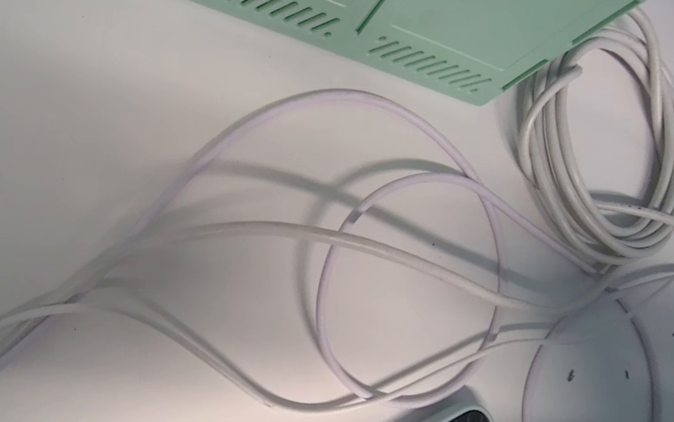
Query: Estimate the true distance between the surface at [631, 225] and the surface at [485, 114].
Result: 11.1 centimetres.
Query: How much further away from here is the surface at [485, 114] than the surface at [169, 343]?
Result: 9.6 centimetres.
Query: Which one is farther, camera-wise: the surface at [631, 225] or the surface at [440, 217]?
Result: The surface at [631, 225].
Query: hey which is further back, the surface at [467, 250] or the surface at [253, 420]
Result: The surface at [467, 250].
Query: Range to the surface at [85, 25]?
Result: 17.2 centimetres.
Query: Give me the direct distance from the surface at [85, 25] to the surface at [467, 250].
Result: 19.6 centimetres.
